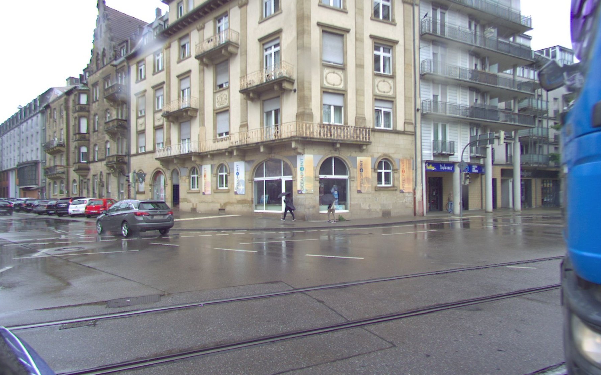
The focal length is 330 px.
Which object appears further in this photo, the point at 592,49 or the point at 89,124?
the point at 89,124

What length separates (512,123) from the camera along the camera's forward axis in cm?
2743

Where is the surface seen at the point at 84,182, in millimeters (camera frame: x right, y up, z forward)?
(-27882, 576, 42370)

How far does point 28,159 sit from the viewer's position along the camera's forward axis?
199ft

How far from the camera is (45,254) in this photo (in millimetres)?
9296

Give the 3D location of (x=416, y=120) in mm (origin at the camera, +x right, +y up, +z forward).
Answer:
(7955, 4478, 23111)

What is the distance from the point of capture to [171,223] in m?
12.8

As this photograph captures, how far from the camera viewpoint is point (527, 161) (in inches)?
1355

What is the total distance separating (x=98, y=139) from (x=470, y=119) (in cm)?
3942

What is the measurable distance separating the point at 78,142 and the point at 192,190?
23963 mm

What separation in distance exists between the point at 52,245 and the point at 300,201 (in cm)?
1199

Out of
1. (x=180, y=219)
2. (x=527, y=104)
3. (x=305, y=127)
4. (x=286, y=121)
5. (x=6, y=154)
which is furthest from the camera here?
(x=6, y=154)

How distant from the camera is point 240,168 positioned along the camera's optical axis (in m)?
22.9

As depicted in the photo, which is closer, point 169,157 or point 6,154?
point 169,157

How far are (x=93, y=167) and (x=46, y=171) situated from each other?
20.4 metres

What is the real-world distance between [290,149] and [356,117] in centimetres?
472

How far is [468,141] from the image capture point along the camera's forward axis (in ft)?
85.6

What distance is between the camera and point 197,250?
85.6ft

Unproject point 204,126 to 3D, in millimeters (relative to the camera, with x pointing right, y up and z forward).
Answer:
(-7442, 4577, 25784)

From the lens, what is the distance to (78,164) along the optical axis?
40842mm

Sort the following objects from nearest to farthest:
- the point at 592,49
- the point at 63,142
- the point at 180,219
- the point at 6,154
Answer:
the point at 592,49
the point at 180,219
the point at 63,142
the point at 6,154

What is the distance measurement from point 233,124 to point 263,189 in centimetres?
502

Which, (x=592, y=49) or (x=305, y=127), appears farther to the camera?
(x=305, y=127)
